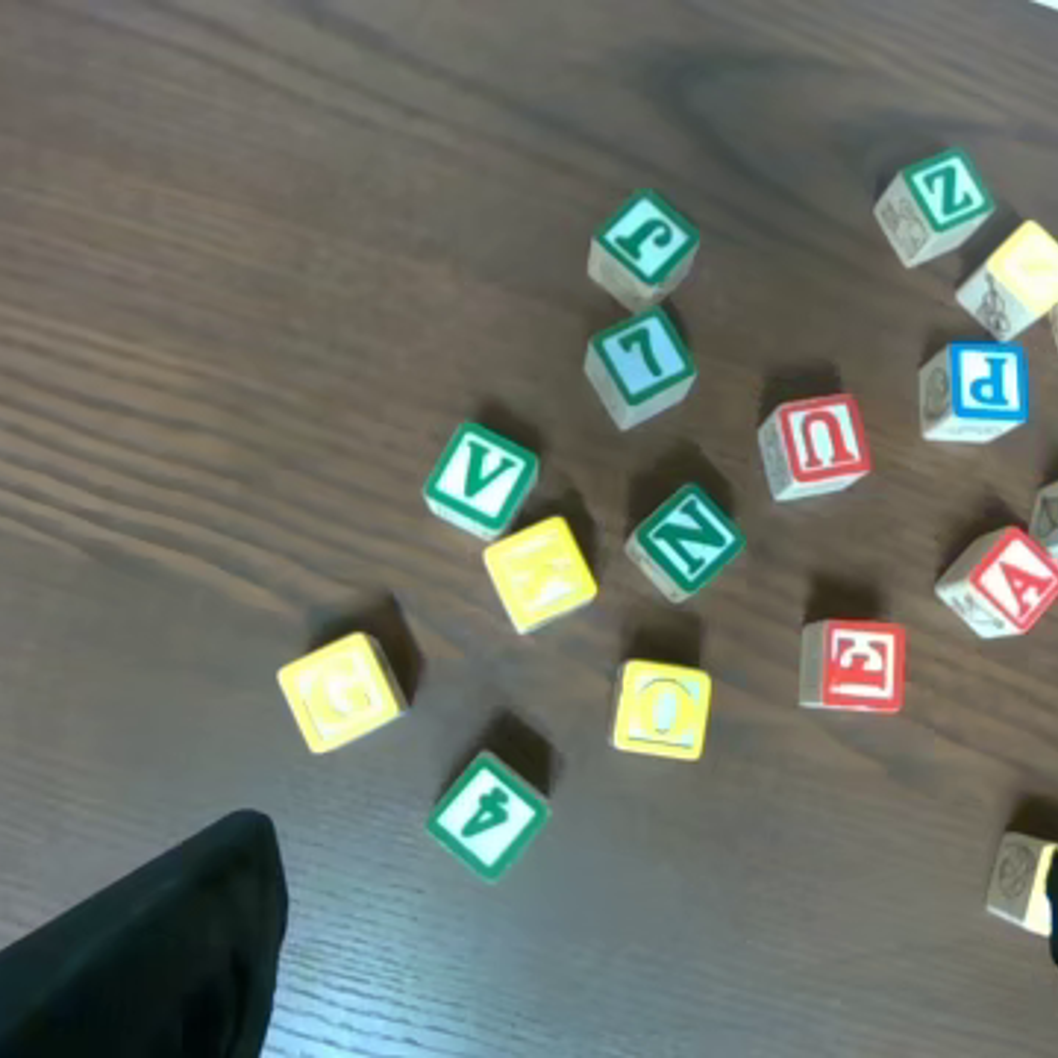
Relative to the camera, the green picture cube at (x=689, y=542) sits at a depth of 0.33 m.
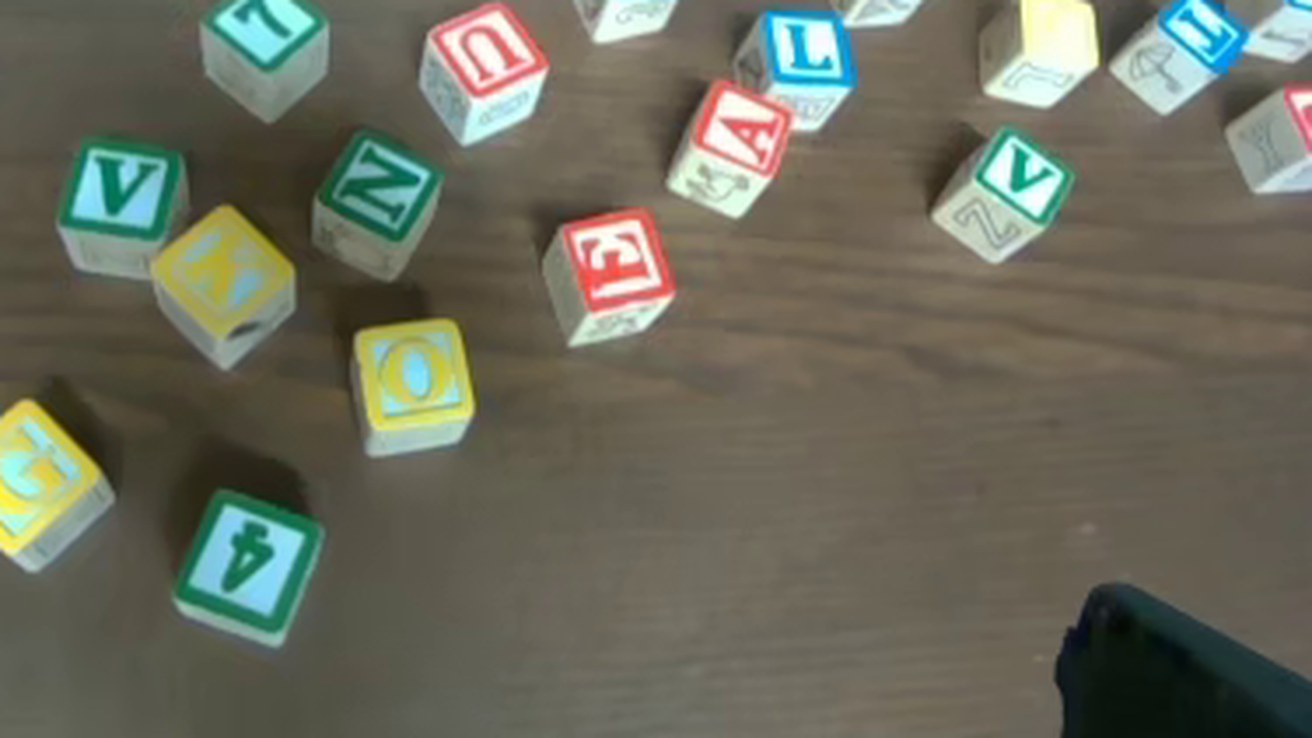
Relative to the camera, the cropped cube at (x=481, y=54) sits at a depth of 0.37 m.
